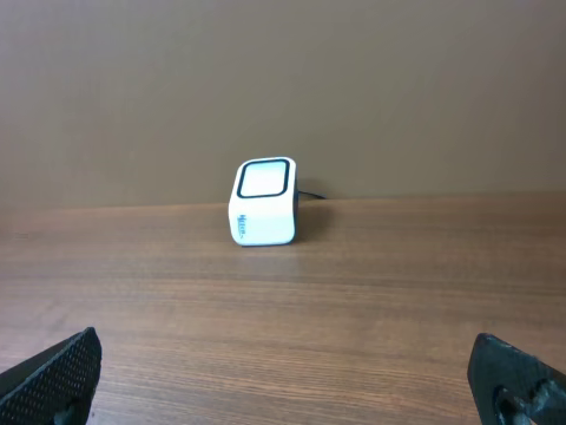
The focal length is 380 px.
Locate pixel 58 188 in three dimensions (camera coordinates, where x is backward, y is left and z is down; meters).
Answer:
(-0.769, 0.452, -0.049)

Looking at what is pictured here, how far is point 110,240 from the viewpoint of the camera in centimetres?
61.8

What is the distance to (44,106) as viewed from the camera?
69.0 cm

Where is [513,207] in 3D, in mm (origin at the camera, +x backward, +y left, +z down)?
(-527, -321, -8)

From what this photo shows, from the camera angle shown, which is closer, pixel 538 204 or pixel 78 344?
pixel 78 344

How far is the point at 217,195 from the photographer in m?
0.691

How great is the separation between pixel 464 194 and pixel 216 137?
0.406 metres

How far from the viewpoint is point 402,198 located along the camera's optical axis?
59.9 cm

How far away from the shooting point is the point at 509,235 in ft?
1.531

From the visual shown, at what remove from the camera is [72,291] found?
0.494m

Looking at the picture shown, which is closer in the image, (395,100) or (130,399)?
(130,399)

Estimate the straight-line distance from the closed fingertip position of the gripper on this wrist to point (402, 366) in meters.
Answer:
0.256

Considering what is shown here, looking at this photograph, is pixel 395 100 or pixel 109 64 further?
pixel 109 64

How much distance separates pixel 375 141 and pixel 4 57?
2.140ft

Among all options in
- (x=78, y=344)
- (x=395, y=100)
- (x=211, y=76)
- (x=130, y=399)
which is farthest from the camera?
(x=211, y=76)

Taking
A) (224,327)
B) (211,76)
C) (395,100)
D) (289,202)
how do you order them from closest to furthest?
1. (224,327)
2. (289,202)
3. (395,100)
4. (211,76)

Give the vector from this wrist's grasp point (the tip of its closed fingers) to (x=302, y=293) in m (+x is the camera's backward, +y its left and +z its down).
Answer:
(-0.327, -0.021, 0.054)

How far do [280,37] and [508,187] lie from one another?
0.405m

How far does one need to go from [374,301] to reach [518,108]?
13.84 inches

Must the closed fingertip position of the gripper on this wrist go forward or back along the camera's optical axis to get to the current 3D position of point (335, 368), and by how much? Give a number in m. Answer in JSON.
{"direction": "forward", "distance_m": 0.225}

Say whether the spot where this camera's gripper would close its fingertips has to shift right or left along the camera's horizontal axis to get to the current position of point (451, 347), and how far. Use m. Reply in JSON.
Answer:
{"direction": "right", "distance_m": 0.142}

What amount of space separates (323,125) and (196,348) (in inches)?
14.79

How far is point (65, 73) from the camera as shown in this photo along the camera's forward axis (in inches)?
25.57

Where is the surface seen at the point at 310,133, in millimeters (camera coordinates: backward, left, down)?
(-600, -44, -123)

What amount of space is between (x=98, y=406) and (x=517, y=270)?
424 mm

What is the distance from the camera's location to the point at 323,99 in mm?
572

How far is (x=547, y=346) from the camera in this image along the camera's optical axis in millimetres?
310
